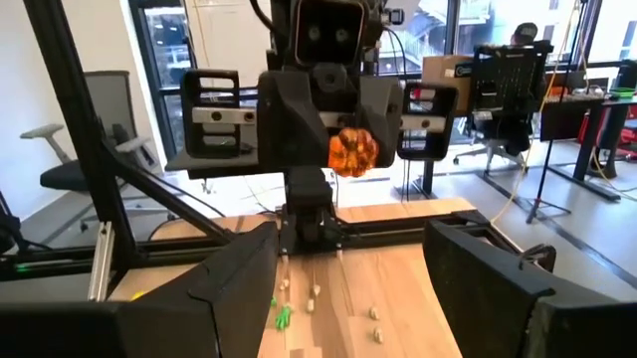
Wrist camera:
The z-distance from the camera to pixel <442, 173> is 3261 mm.
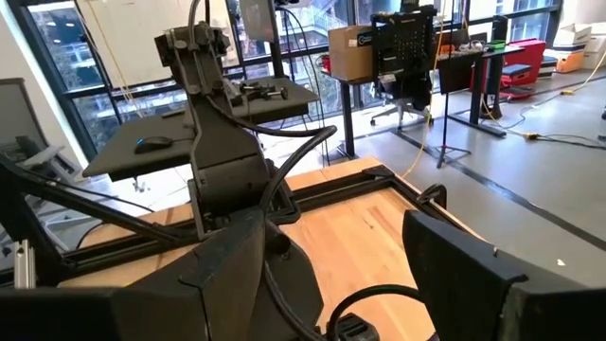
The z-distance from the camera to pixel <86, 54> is 2881 mm.
